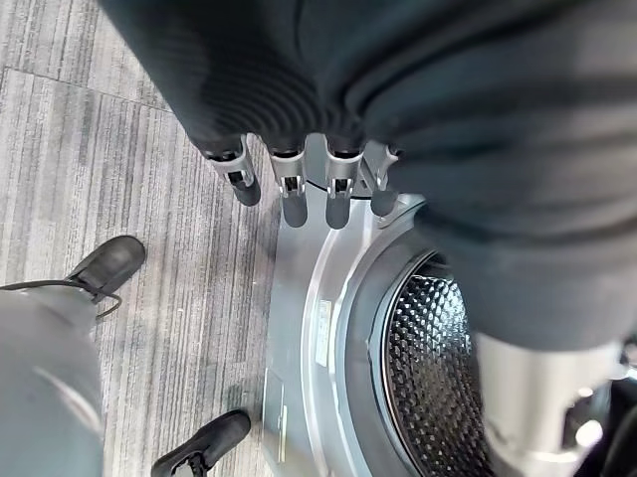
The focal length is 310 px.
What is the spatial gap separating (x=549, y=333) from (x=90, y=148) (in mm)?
633

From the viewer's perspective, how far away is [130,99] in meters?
0.517

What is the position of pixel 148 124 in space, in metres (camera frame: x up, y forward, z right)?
(0.225, 0.531, -0.304)

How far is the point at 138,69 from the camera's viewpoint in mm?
521

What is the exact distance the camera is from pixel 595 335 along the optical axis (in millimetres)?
61

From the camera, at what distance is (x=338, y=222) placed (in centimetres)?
18.2

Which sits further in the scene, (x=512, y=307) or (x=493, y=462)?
(x=493, y=462)

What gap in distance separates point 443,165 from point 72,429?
22.0 cm

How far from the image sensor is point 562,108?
46 millimetres

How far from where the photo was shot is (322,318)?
1.386 ft

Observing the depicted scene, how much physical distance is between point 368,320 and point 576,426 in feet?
1.061

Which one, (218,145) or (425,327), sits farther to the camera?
(425,327)

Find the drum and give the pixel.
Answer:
(433, 377)

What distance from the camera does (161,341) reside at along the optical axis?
0.557m

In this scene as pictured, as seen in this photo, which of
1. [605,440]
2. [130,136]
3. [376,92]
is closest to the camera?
[376,92]

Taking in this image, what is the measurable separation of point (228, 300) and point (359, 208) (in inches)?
13.95

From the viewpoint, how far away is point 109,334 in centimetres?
52.0

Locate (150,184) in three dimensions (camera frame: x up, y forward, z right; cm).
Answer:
(12.4, 53.7, -30.4)
